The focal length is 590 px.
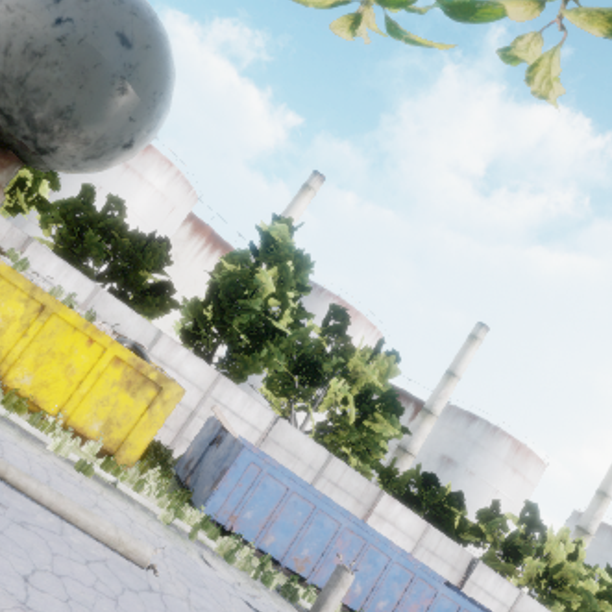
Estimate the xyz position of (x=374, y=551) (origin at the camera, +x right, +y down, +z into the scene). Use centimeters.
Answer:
(193, 719, 1788)

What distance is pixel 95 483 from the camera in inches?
494

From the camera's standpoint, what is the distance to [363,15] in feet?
4.72

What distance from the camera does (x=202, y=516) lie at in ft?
50.7

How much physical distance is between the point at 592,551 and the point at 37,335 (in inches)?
3097

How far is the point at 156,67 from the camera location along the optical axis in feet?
2.78

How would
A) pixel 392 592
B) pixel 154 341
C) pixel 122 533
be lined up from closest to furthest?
pixel 122 533 → pixel 392 592 → pixel 154 341

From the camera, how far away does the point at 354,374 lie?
1184 inches

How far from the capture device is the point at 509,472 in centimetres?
6497

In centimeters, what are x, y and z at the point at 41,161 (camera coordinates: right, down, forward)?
(-40, -22, 86)

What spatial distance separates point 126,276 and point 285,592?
16.2 m

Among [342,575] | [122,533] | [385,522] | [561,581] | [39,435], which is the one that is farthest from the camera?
[561,581]

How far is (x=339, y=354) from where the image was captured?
32.1 meters

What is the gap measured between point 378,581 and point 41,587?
1298cm

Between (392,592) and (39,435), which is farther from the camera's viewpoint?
(392,592)

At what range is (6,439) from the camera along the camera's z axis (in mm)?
11190

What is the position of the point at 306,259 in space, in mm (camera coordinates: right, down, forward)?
(-88, -2138, 26767)

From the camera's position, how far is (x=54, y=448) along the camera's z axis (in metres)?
12.6

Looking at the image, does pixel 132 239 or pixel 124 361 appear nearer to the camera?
pixel 124 361

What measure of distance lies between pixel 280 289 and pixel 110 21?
85.3ft

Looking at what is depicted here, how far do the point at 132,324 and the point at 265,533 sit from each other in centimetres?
946

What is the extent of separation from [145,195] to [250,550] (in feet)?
134

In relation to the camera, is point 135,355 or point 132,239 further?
point 132,239
